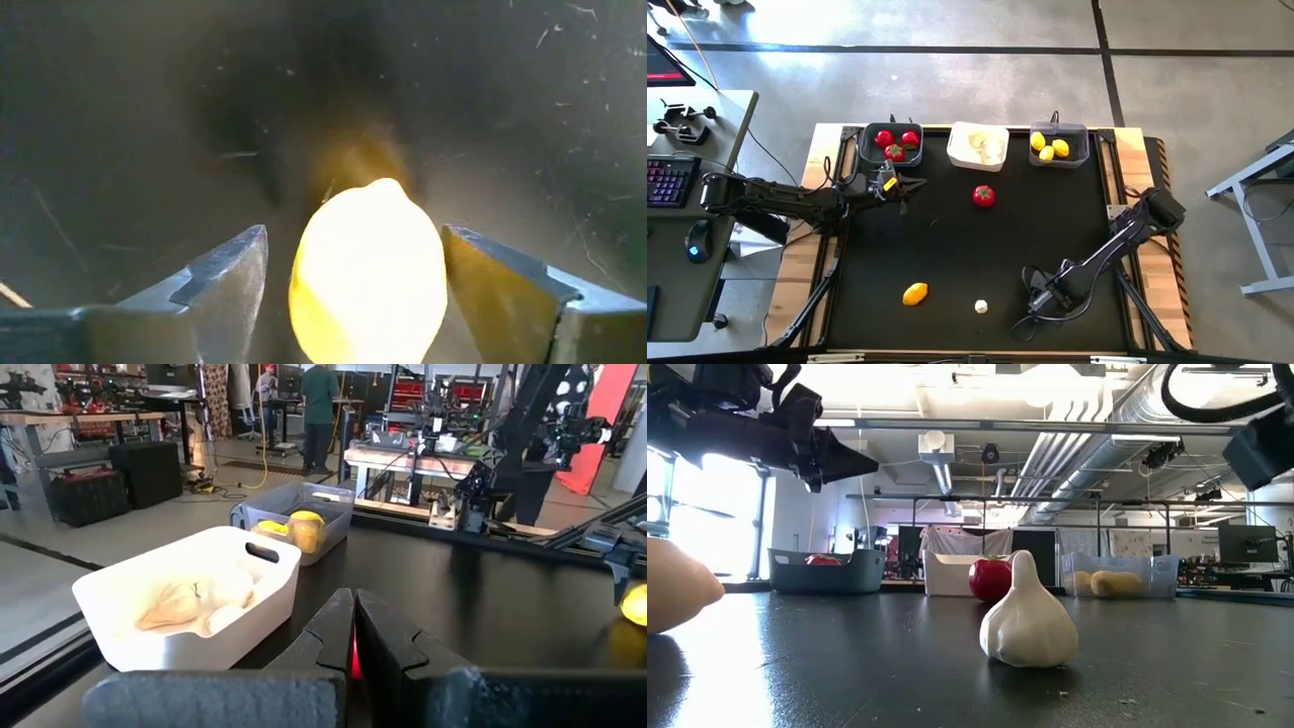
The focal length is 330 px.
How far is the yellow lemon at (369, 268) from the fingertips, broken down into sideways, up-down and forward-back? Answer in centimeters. right by 0.1, down by 0.1, back by 1.5
